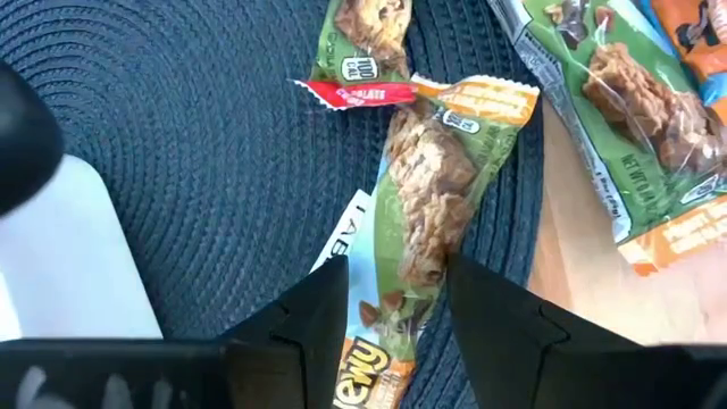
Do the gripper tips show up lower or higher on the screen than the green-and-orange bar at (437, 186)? Lower.
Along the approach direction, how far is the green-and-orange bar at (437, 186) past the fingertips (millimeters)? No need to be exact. 5 millimetres.
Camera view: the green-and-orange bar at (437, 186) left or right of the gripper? Right.
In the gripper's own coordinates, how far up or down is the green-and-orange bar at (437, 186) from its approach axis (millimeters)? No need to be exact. 25 millimetres up.
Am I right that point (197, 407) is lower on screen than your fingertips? Yes.
